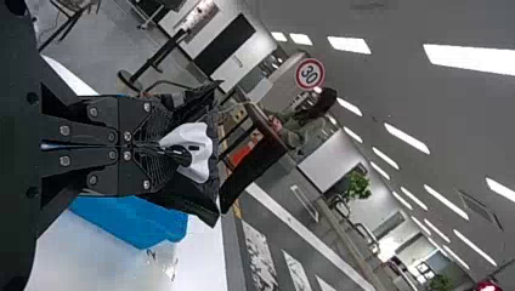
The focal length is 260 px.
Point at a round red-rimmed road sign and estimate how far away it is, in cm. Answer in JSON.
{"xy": [310, 75], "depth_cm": 401.1}
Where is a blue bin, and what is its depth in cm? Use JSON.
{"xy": [136, 221], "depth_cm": 40.5}
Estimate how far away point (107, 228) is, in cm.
40.8
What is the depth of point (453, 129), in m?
3.51
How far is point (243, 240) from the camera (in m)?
2.62
